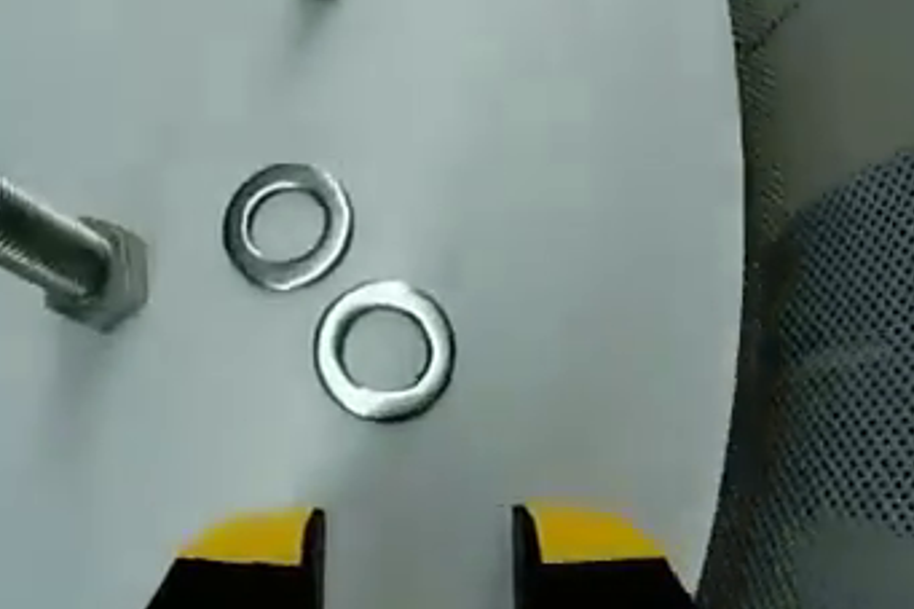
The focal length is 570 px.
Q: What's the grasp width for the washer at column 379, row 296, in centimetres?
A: Just about 3.6 centimetres.
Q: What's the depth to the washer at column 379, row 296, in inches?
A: Somewhere near 5.9 inches.
